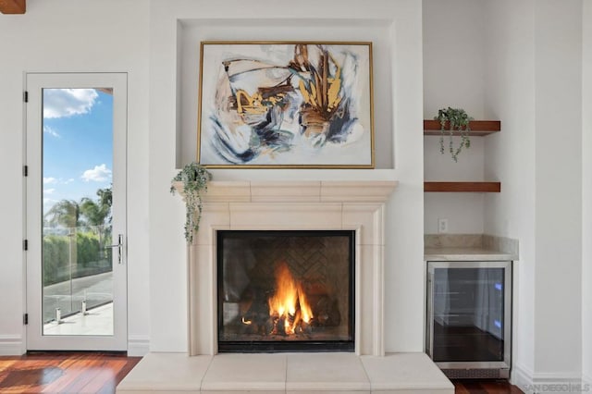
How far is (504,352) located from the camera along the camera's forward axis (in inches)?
129

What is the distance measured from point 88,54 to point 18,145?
932 mm

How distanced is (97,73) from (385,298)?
286 centimetres

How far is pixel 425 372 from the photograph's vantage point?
2902 mm

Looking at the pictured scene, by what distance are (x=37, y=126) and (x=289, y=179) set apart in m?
2.19

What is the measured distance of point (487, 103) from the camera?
3637mm

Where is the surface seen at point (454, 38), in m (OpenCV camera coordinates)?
(1.27, -1.27, 3.71)

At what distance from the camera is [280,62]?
329 centimetres

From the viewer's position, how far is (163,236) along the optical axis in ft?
10.5

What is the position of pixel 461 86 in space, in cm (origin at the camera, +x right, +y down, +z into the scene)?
(132, -88, 370)

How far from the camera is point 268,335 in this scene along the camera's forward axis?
10.8 feet

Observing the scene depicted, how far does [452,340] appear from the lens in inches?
131

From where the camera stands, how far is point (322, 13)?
323 cm

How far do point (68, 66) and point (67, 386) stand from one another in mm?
2440

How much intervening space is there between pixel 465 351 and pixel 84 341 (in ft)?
9.76

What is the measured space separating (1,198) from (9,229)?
0.27 meters

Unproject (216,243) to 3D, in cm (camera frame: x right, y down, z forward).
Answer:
(-55, 32, 320)

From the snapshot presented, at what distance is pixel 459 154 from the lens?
146 inches
